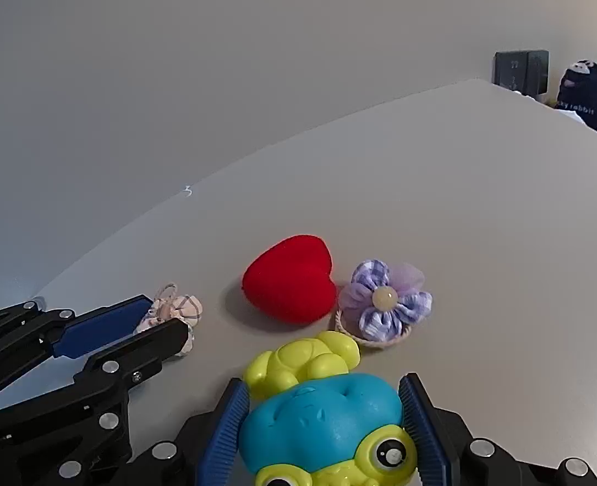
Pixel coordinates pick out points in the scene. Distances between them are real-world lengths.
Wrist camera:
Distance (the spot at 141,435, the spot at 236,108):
251mm
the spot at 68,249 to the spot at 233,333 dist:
195mm
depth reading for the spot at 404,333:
145mm
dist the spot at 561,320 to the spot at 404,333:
86mm
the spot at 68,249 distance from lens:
250mm
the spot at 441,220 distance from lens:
195mm
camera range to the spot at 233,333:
168mm
